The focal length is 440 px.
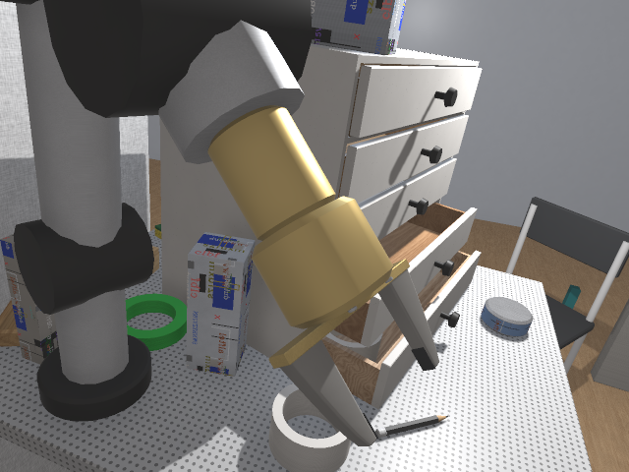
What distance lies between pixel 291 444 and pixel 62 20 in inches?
17.29

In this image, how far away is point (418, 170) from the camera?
705 millimetres

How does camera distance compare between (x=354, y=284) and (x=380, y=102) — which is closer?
(x=354, y=284)

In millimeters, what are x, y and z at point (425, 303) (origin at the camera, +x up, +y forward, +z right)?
(-128, 843, 210)

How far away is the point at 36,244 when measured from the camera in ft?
1.414

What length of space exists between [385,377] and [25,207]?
80.8cm

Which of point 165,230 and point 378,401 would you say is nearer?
point 378,401

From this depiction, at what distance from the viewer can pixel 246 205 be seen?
23.4 cm

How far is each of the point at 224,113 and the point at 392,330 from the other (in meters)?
0.607

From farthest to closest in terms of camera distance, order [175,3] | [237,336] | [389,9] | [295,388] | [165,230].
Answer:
[165,230], [237,336], [295,388], [389,9], [175,3]

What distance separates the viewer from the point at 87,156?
415 mm

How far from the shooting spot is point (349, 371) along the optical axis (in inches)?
23.72

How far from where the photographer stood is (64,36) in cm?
23.4

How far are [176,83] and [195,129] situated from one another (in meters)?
0.024

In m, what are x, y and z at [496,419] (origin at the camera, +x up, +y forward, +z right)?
(-0.254, 0.617, 0.253)

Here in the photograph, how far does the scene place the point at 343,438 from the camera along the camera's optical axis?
496 millimetres

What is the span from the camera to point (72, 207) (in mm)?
431

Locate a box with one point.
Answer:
(218,302)

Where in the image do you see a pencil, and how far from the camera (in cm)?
[409, 426], 57.3 cm
